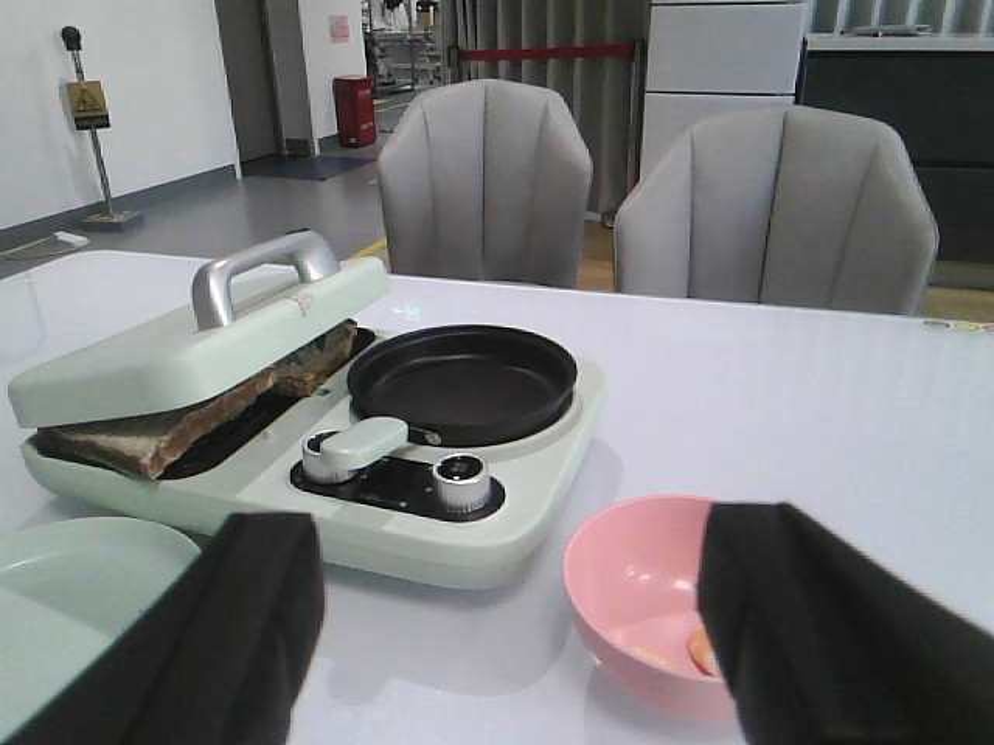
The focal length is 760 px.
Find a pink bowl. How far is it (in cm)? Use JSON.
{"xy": [622, 582], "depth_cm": 42.0}
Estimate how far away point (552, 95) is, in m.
1.767
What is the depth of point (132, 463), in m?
0.452
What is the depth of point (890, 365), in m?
0.721
